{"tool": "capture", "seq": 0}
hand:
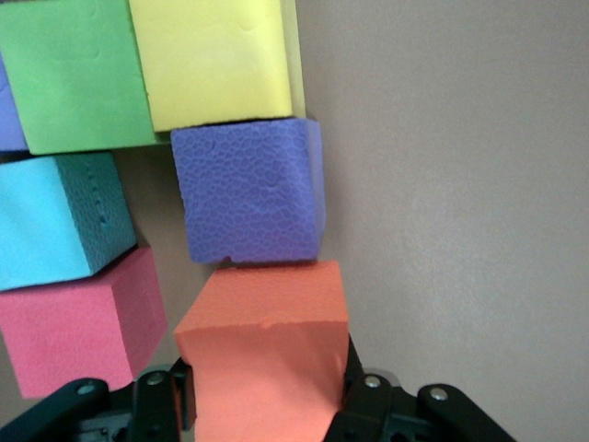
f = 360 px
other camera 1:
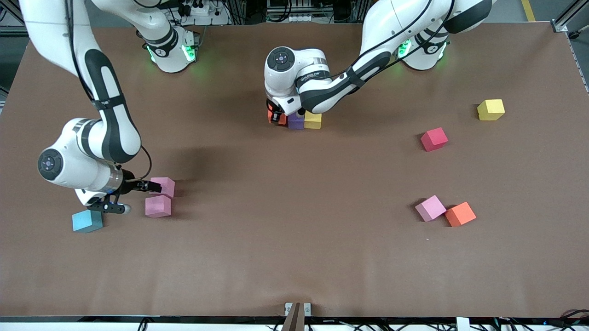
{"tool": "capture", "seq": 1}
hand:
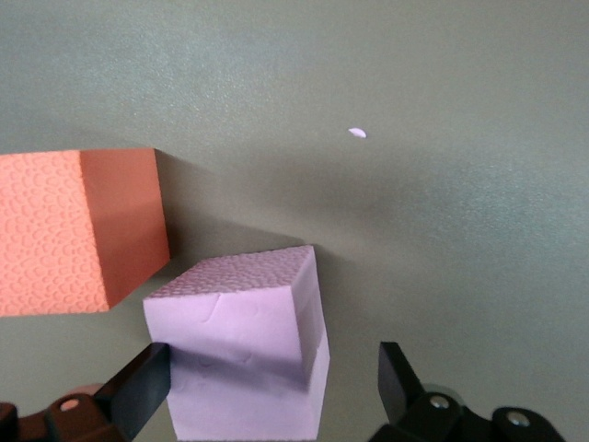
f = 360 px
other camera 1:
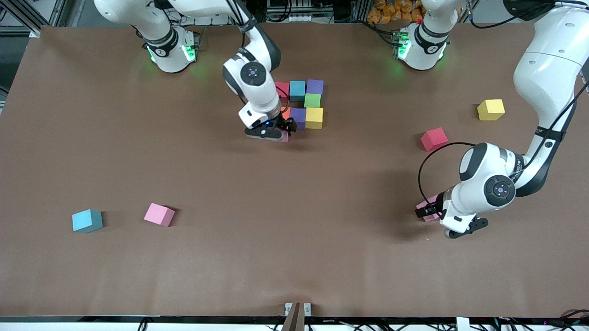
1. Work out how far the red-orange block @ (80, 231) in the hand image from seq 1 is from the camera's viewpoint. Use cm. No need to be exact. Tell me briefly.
Looks like 12 centimeters.
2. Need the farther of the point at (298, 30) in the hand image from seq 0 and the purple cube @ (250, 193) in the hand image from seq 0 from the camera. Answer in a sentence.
The point at (298, 30) in the hand image from seq 0, it's more distant.
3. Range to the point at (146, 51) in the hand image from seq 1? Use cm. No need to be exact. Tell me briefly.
Maybe 17 centimeters.
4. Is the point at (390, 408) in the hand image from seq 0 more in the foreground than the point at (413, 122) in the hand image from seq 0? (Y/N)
Y
